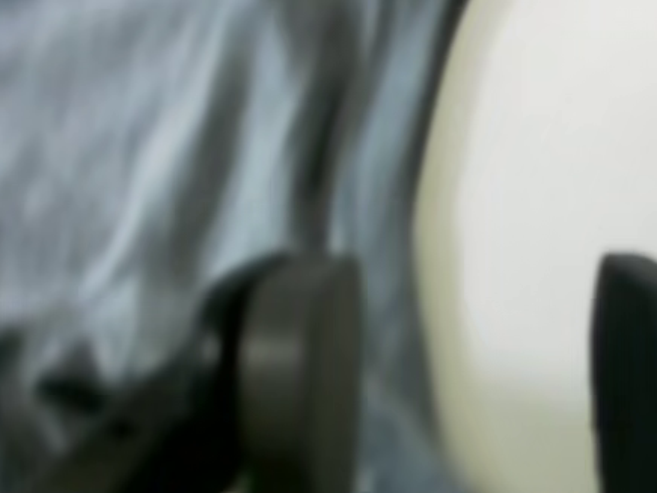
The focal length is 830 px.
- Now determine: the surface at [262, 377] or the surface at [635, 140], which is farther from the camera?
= surface at [635, 140]
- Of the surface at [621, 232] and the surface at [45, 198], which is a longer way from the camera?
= surface at [45, 198]
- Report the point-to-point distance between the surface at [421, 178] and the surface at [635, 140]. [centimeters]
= 4.9
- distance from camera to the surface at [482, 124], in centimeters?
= 19.0
